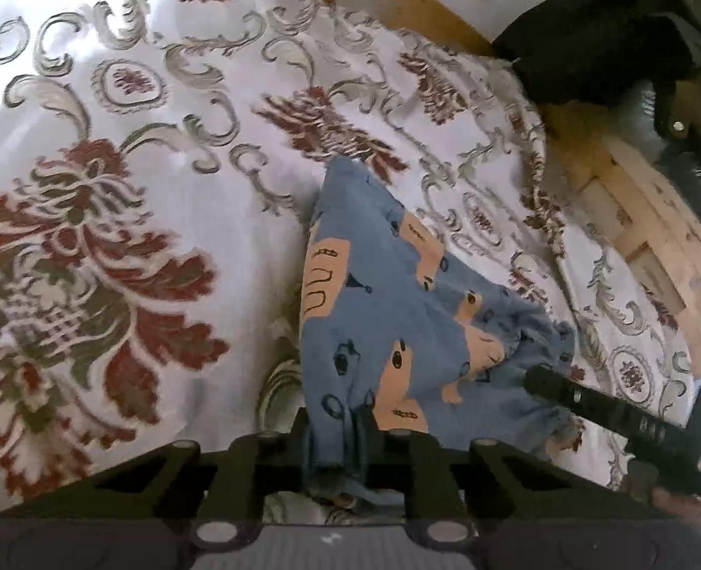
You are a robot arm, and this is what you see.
Looking through the camera, the point at (53, 95) is about 17 cm away.
Between the point at (264, 238) and the point at (53, 95), the distance is 17 cm.
The point at (551, 175) and the point at (90, 504) sit about 80 cm from each other.
